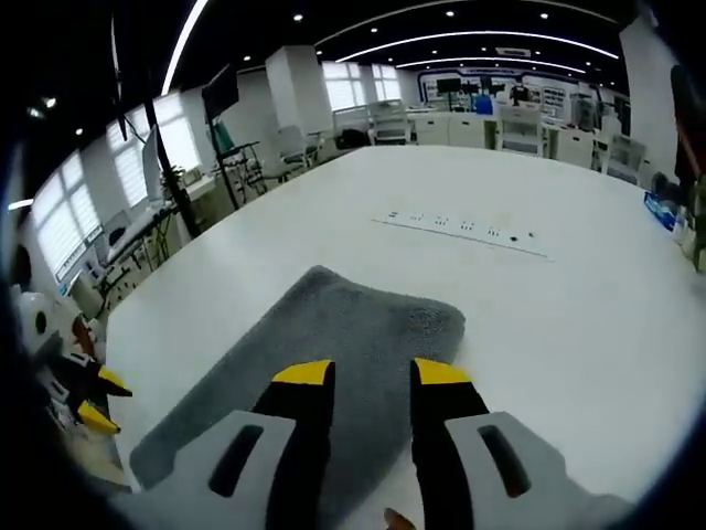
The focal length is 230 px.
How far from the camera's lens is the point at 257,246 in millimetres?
403

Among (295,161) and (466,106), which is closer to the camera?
(295,161)

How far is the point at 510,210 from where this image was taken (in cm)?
34.4

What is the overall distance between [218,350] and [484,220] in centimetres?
41.4

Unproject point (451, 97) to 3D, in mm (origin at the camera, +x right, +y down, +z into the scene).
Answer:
(2074, -3843, 4355)

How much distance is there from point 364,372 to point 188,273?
1.418ft

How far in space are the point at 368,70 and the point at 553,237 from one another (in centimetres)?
712.6

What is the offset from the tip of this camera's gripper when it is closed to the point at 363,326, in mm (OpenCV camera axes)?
(-13, 3, 67)

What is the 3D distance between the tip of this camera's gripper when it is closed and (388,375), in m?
0.041

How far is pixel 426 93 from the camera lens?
5.447 meters

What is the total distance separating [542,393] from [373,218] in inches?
13.90

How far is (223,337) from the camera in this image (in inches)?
9.28

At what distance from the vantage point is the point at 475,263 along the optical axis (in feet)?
0.857

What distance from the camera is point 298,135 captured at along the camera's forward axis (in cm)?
294.7

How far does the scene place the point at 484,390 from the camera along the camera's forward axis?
0.472 ft

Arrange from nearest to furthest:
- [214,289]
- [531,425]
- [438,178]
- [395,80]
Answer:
[531,425], [214,289], [438,178], [395,80]

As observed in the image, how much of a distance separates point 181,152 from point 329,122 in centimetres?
298.4

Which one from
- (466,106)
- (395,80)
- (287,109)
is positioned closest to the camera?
(287,109)

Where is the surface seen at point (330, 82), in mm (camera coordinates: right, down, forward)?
(-833, -4221, 4406)

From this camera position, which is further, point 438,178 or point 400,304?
point 438,178

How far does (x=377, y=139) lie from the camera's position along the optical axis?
8.362 ft

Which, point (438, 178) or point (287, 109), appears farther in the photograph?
point (287, 109)

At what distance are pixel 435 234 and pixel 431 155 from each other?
50.1 centimetres

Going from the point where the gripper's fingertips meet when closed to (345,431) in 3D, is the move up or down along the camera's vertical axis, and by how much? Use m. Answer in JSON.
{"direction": "down", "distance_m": 0.063}

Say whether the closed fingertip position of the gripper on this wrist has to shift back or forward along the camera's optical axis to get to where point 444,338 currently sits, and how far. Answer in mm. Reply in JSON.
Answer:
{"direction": "forward", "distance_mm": 39}

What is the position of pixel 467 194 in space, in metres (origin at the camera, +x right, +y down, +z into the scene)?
(0.200, -0.124, 0.417)

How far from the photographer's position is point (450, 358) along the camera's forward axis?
0.159 m
